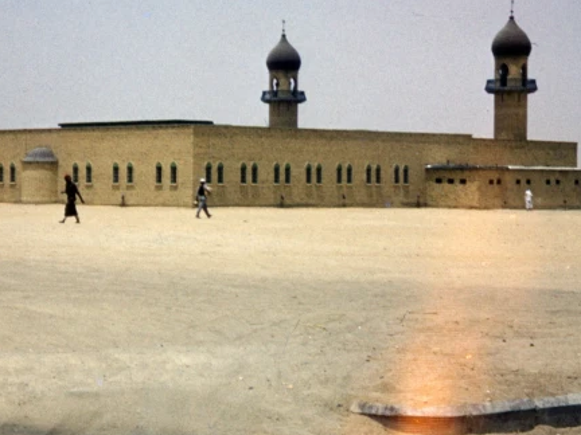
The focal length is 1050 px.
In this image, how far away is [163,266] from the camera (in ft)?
61.8

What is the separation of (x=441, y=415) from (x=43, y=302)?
6.72 meters

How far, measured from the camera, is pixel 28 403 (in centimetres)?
845

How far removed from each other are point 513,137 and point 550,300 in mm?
61868

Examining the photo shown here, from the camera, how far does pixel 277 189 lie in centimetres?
6020

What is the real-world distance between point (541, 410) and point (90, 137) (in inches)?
2097

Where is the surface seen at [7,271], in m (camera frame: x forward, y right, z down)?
(17.15, -4.66, 0.90)

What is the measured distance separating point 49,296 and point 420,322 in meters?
5.01

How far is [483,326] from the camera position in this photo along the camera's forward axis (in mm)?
12430

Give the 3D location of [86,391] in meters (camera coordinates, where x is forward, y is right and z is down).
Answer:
(8.87, -1.73, 1.48)

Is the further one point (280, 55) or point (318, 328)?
point (280, 55)

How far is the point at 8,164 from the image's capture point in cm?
6359

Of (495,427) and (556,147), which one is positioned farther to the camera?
(556,147)

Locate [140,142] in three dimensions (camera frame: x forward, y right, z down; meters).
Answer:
(58.12, -8.32, -4.14)

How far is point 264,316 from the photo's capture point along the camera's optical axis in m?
13.0

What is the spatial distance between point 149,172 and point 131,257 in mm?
37539

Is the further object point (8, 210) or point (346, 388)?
point (8, 210)

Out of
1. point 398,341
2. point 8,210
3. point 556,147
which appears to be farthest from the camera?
point 556,147

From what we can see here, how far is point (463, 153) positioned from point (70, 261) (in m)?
52.7

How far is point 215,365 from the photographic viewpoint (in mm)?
10058

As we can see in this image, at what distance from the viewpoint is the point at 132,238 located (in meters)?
26.5

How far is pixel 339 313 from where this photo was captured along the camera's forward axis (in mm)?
13383

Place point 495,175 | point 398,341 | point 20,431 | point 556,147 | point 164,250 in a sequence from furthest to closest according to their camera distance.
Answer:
point 556,147 → point 495,175 → point 164,250 → point 398,341 → point 20,431
